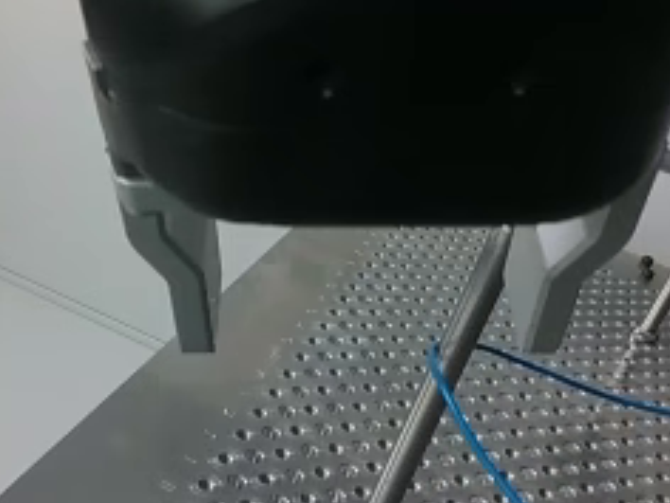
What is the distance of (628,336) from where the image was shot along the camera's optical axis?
24.11 inches

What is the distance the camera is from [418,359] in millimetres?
499

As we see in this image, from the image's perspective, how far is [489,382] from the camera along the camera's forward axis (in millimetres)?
504

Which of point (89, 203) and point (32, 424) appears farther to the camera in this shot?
point (89, 203)

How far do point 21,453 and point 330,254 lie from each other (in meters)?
0.849

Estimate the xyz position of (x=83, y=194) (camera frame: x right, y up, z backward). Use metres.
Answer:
(-0.431, 0.097, -1.471)

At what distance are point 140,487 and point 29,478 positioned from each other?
43mm

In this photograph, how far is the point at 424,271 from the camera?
60.5cm

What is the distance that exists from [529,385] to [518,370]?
0.041 feet

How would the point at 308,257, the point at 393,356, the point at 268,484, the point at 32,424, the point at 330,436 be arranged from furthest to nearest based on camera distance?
the point at 32,424 → the point at 308,257 → the point at 393,356 → the point at 330,436 → the point at 268,484

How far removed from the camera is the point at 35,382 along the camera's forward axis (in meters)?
1.385

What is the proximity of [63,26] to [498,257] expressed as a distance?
123.3 cm

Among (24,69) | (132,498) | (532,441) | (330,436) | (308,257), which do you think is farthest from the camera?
(24,69)

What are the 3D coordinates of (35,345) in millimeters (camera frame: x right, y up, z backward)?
(-515, -161, -1464)

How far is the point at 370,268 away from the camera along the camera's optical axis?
1.913 ft

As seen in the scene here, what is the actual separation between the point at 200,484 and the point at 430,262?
30.5 centimetres

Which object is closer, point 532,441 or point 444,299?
point 532,441

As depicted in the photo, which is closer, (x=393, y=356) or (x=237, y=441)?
(x=237, y=441)

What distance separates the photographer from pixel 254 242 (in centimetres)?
140.1

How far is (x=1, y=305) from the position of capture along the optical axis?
1.526 m

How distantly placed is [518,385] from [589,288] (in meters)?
0.186

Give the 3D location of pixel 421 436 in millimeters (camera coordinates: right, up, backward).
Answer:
(32, -69, -322)

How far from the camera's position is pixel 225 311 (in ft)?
1.575
